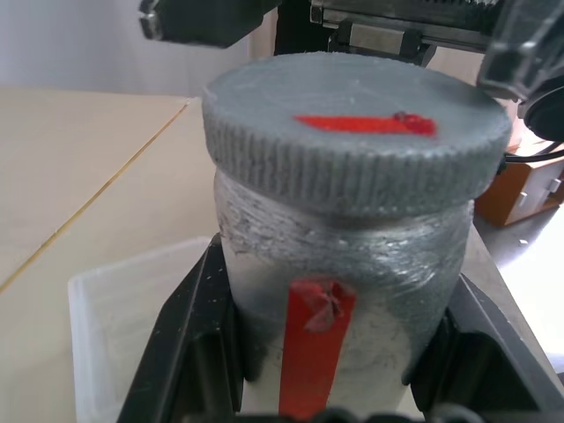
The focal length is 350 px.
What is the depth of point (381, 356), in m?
0.06
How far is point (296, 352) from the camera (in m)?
0.06
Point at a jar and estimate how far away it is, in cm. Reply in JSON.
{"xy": [344, 274], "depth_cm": 5.3}
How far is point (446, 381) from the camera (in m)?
0.07
